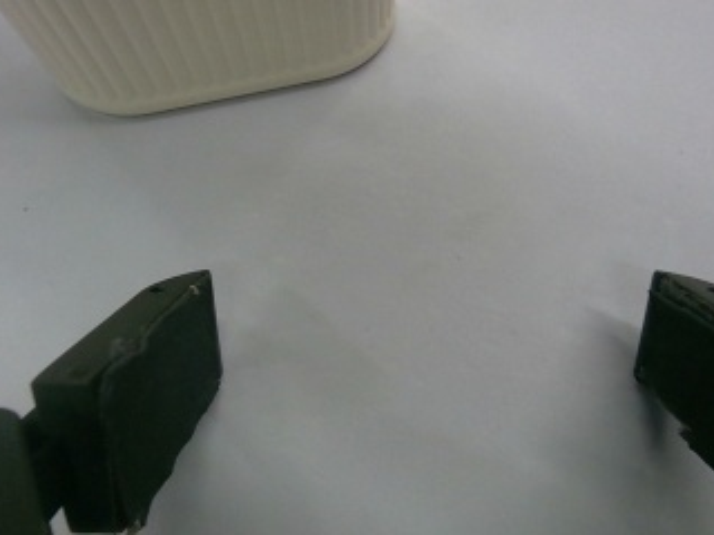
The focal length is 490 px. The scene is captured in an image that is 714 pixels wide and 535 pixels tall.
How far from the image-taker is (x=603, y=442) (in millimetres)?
91

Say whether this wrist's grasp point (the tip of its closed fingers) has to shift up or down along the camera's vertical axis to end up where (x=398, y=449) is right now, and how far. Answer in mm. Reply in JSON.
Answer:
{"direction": "down", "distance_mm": 29}

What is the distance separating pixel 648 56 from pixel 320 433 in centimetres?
13.8

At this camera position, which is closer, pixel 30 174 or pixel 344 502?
pixel 344 502

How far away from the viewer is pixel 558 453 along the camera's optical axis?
91mm

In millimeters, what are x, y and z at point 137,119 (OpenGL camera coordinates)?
(-59, 40, -135)

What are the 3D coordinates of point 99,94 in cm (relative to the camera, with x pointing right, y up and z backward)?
(-6.6, 4.4, -12.7)

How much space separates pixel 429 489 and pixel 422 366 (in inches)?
0.92

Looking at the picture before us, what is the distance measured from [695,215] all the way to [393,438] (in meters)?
0.089

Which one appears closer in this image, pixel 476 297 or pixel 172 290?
pixel 172 290

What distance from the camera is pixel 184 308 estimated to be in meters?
0.078

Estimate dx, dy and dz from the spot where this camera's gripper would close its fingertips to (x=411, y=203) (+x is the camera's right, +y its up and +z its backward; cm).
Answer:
(-0.2, 2.2, -0.6)

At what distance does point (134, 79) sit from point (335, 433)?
0.098m

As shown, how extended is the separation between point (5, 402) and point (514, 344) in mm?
105

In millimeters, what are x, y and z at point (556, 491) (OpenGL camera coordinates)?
(37, -42, -88)

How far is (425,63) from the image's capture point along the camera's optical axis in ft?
0.455

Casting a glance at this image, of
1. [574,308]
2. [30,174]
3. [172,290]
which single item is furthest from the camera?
[30,174]

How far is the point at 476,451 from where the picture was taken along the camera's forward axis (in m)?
0.092

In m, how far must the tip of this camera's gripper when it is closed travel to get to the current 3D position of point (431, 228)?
0.016

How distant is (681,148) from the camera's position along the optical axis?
0.121m

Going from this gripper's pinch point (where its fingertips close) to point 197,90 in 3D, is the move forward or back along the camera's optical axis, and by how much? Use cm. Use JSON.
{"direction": "forward", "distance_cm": 1.8}

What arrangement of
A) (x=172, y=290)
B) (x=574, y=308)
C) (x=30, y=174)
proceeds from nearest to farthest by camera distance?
(x=172, y=290) → (x=574, y=308) → (x=30, y=174)

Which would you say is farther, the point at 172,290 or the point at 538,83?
the point at 538,83

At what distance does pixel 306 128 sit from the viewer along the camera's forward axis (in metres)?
0.130

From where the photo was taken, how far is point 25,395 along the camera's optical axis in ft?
0.333

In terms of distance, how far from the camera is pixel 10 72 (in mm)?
145

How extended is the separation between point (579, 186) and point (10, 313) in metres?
0.135
